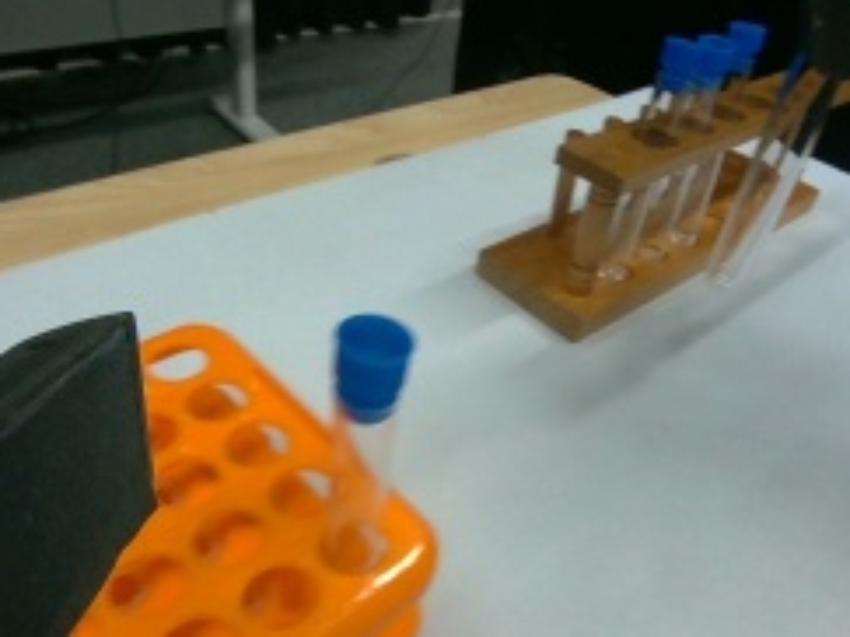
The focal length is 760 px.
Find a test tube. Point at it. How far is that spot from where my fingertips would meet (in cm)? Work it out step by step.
Where the fingertips would meet: at (514, 360), depth ~ 11.2 cm
Test tube: at (376, 341), depth ~ 15.4 cm
Forward = object depth - fingertip depth = 15.4 - 11.2 = 4.2 cm
Right of the fingertips ~ -2.4 cm
Down from the fingertips ~ -0.1 cm
Distance = sqrt(forward**2 + right**2 + down**2) = sqrt(4.2**2 + (-2.4)**2 + (-0.1)**2) = 4.8 cm
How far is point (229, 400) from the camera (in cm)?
24.0
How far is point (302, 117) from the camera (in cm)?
197.6
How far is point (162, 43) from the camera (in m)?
2.136
